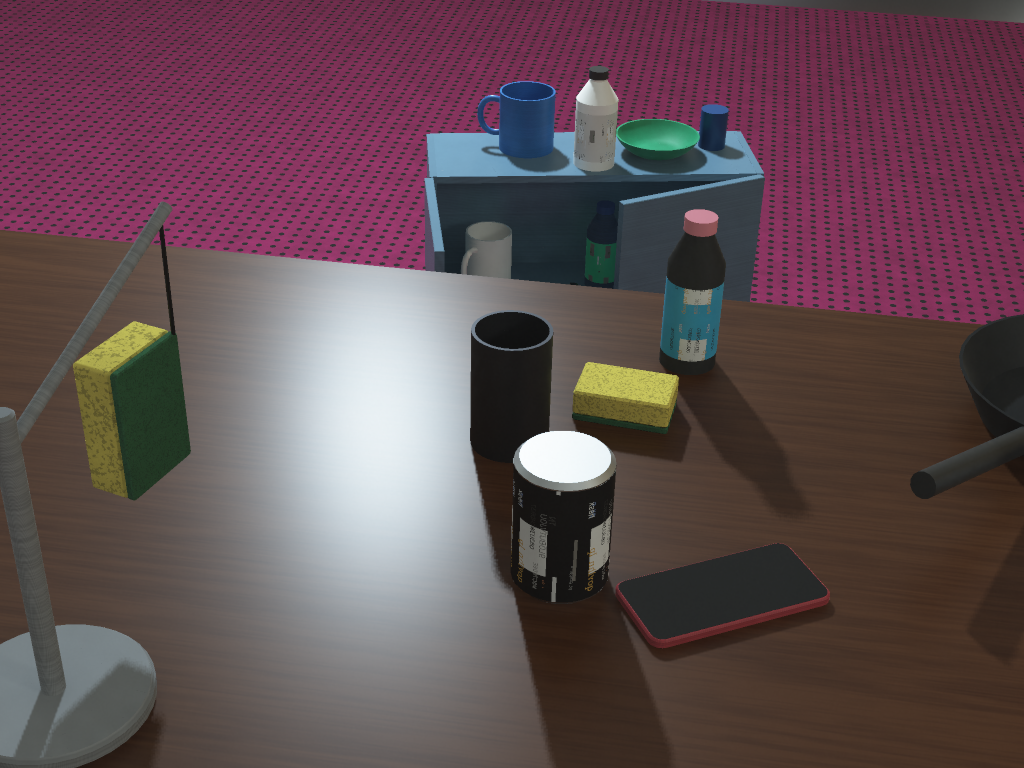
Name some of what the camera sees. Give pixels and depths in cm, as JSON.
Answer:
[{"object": "mug", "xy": [509, 382], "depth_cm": 117.9}]

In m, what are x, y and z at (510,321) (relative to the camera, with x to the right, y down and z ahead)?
(-0.001, -0.053, 1.223)

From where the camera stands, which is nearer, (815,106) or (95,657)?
(95,657)

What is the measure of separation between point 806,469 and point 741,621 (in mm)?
220

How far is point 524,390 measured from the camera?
3.888 ft

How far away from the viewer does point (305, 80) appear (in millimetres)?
4679

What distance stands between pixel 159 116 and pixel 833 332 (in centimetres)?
335.6

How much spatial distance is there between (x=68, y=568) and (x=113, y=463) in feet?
0.475

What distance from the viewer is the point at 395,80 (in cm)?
469.8

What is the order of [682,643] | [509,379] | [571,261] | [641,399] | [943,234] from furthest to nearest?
[943,234] → [571,261] → [641,399] → [509,379] → [682,643]

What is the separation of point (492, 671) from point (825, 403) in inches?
18.36

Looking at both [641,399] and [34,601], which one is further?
[641,399]

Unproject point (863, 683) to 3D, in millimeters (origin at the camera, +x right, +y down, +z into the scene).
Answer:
(244, 208, 1003)

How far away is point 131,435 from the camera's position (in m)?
0.977

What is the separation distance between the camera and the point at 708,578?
1.083m

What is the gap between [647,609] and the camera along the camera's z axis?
105.2 cm

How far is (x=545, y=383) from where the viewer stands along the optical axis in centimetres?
119.7

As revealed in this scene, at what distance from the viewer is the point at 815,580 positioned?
108.4cm
